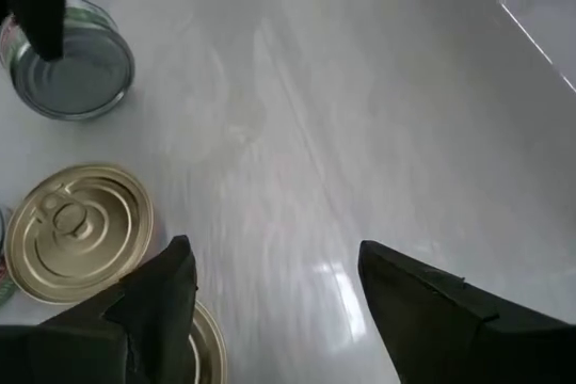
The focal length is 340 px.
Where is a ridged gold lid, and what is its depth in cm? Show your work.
Position in the image: (78, 230)
Opposite edges: (10, 278), (143, 189)
Apparent size = √((143 - 10)² + (278 - 189)²) = 160 px
Actual size ≈ 8.7 cm
Depth = focal length · actual size / apparent size = 340 · 8.7 / 160 = 18.5 cm
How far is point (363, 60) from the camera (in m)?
0.302
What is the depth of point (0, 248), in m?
0.208
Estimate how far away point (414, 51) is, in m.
0.303
